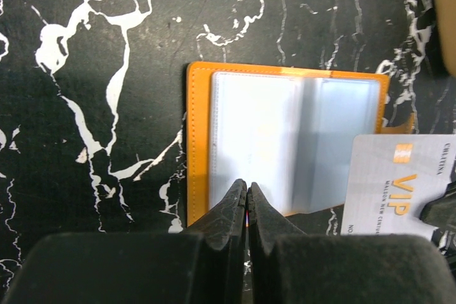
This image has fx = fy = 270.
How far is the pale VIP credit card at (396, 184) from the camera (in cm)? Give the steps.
Physical size ≈ 5.3 cm
Opposite edges: (348, 181), (445, 187)
Size in pixels = √((445 - 348)² + (187 - 181)²) = 97 px
Depth = focal length · physical size / size in pixels = 270 · 5.3 / 97 = 14.8 cm
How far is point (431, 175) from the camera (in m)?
0.15
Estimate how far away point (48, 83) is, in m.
0.12
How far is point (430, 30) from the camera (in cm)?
23.2
